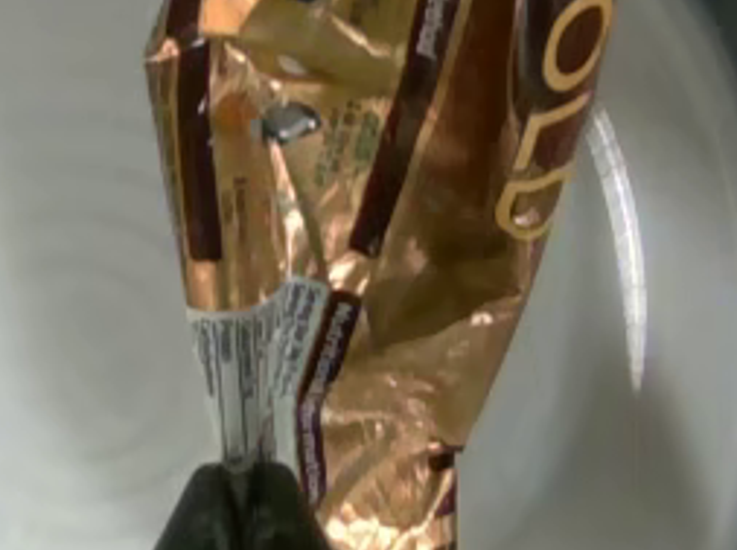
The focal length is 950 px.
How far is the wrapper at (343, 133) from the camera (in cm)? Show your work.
Physical span ≈ 4.7 cm
Edge pixels: (151, 88), (565, 186)
Apparent span = √((565 − 151)² + (186 − 88)²) = 425 px
Distance from the camera = focal length × physical span ÷ apparent span = 950 × 4.7 ÷ 425 = 10.5 cm
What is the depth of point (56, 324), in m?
0.140
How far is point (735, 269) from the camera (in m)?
0.136
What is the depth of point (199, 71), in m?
0.097
